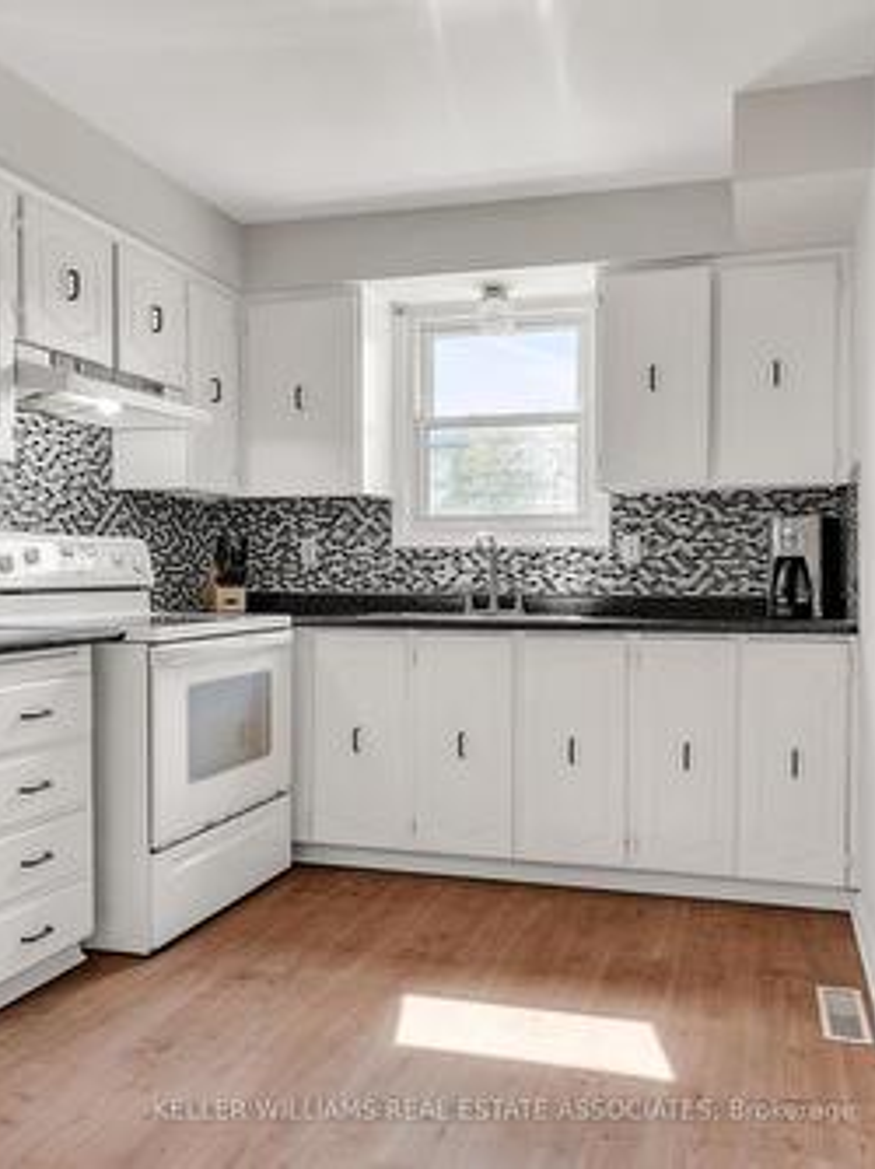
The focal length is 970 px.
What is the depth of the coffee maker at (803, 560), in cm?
346.7
